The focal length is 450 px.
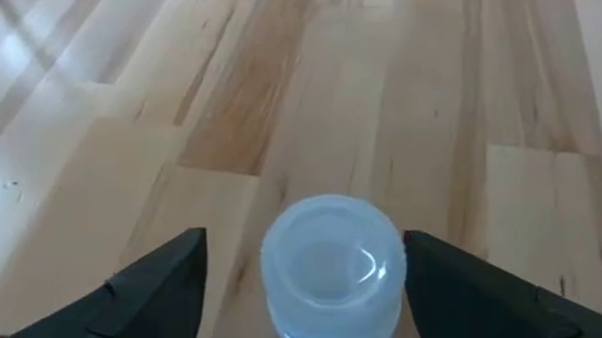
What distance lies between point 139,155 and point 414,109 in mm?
126

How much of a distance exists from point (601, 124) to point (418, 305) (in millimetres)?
144

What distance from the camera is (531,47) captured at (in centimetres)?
22.1

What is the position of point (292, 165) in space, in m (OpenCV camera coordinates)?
(-0.004, -0.001, 0.190)

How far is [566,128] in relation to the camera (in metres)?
0.191

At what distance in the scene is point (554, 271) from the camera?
0.514 feet

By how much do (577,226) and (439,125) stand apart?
64 millimetres

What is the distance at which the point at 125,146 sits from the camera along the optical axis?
20.3cm

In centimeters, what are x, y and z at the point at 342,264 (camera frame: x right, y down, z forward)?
(1.0, 2.3, 11.0)

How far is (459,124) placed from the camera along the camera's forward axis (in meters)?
0.197

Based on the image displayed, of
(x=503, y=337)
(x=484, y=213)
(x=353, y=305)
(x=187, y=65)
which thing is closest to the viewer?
(x=503, y=337)

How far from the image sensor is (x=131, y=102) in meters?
0.220

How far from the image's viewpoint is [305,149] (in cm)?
19.5

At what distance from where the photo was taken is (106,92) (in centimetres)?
22.6

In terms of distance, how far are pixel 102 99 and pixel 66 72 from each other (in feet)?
0.119

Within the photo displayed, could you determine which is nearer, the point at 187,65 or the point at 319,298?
the point at 319,298

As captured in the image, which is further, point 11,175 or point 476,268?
point 11,175

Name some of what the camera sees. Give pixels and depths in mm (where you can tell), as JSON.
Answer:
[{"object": "table", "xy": [35, 128], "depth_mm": 214}, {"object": "upright clear vial", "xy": [334, 287]}]
